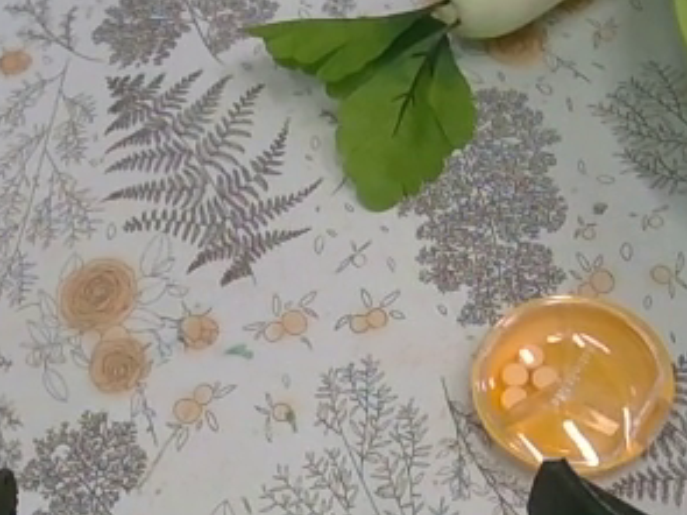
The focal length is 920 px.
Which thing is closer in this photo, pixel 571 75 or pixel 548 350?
pixel 548 350

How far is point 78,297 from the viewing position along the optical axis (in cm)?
43.0

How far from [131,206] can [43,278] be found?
0.184 feet

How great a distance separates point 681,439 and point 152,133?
0.292 meters

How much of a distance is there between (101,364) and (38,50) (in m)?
0.213

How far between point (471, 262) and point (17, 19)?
314mm

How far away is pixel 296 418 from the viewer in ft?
1.245

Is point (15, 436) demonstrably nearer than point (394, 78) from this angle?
Yes

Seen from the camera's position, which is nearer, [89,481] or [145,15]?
[89,481]

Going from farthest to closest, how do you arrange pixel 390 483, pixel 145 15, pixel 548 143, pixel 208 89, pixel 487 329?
1. pixel 145 15
2. pixel 208 89
3. pixel 548 143
4. pixel 487 329
5. pixel 390 483

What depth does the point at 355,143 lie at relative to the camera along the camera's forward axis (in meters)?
0.437

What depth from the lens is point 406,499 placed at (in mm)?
354

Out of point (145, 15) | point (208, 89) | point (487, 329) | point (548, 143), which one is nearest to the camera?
point (487, 329)

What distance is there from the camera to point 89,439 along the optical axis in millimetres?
388

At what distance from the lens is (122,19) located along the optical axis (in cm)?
52.7

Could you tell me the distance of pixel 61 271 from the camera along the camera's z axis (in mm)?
440

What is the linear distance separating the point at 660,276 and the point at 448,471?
0.402 ft

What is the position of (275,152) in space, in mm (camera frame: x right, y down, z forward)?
(-34, -50, 458)

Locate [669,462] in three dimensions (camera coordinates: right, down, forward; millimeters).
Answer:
(123, 78, 347)

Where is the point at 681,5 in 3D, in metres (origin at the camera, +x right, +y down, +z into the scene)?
(0.124, -0.092, 0.360)

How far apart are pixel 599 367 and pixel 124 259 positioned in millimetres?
223

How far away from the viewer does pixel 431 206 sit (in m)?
0.427

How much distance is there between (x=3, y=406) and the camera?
0.404 meters
